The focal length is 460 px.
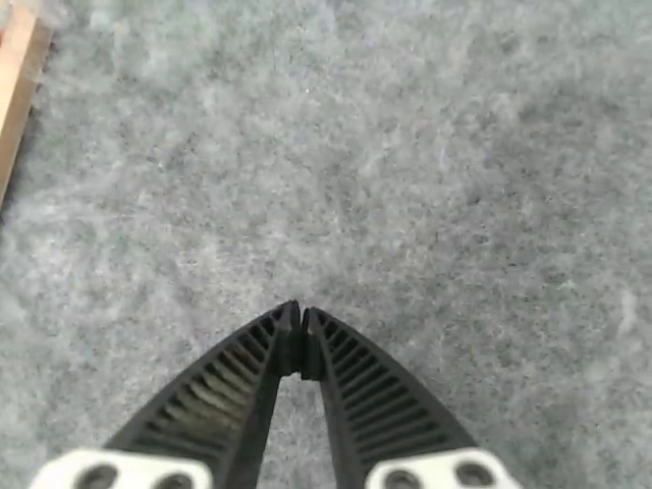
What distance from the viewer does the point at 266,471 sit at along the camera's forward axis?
0.13 m

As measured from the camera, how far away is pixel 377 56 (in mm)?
156

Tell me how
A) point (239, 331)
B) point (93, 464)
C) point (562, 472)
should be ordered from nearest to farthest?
point (93, 464) → point (239, 331) → point (562, 472)

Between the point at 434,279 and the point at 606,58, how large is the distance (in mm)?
97

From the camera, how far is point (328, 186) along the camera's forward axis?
0.486ft

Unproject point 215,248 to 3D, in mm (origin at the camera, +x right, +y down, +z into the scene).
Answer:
(-38, 1, 145)

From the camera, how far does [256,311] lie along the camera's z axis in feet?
0.46

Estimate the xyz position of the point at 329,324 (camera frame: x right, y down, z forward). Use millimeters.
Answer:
(-2, 20, 118)

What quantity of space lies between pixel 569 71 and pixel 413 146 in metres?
0.06

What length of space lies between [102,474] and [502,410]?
0.356 ft

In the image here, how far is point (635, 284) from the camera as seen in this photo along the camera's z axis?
0.473ft

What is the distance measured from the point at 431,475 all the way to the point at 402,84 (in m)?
0.12

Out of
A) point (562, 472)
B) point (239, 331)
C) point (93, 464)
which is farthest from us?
point (562, 472)

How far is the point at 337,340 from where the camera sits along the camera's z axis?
114 mm

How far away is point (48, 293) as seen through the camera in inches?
5.60

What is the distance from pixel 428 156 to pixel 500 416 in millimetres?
83

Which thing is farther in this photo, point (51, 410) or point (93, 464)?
point (51, 410)

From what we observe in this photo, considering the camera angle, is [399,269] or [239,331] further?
[399,269]

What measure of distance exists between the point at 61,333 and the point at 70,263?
0.071ft

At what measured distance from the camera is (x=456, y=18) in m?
0.16

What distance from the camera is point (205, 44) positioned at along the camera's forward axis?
0.16 metres

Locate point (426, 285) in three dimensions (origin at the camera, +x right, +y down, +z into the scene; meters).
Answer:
(0.028, 0.013, 0.142)
